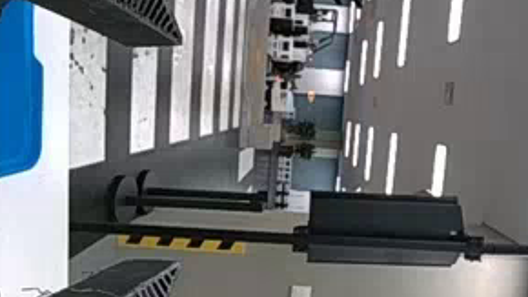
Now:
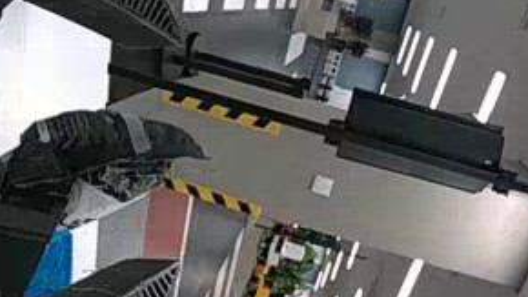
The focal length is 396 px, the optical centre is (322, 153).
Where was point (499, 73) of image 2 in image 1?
[440, 146]
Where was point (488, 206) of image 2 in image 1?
[468, 277]
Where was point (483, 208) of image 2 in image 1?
[463, 280]
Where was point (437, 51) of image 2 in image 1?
[380, 138]
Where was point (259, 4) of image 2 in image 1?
[203, 131]
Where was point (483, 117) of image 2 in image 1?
[436, 191]
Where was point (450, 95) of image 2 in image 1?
[401, 176]
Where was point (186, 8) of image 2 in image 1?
[134, 149]
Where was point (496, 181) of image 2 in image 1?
[466, 249]
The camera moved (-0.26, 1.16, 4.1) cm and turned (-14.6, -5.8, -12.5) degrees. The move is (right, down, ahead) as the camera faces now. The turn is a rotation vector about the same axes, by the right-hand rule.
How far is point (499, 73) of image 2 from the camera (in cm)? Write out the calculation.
In image 1: (440, 146)
Lens distortion: small
Without the rotation = (440, 146) rotated by (14.6, 5.8, 12.5) degrees = (499, 74)
Parallax in y = 74 - 73 = 1 px, too small to triangulate
Estimated depth: about 421.5 cm
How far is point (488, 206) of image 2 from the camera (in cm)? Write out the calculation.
In image 1: (468, 277)
Lens distortion: small
Without the rotation = (468, 277) rotated by (14.6, 5.8, 12.5) degrees = (486, 208)
Parallax in x = 486 - 488 = -2 px, too small to triangulate
Estimated depth: about 255.7 cm
